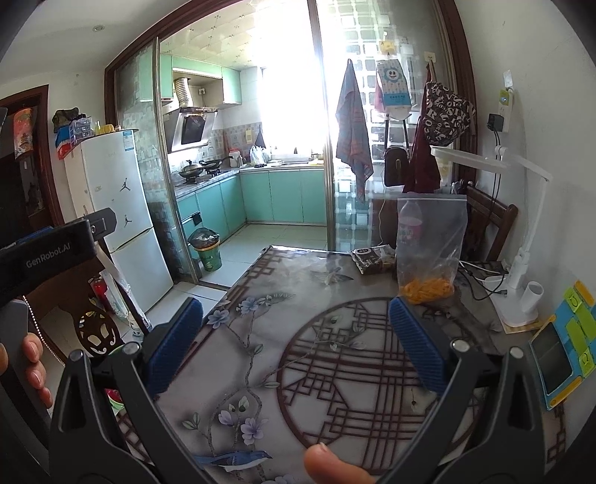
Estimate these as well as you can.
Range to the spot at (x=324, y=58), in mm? around 899 mm
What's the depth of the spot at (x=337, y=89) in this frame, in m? around 0.955 m
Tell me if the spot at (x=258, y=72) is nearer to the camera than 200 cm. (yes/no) no
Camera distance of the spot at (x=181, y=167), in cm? around 245.1 cm
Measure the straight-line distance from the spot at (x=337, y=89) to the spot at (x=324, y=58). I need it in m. around 0.189 m
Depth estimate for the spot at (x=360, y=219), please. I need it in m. around 1.225 m
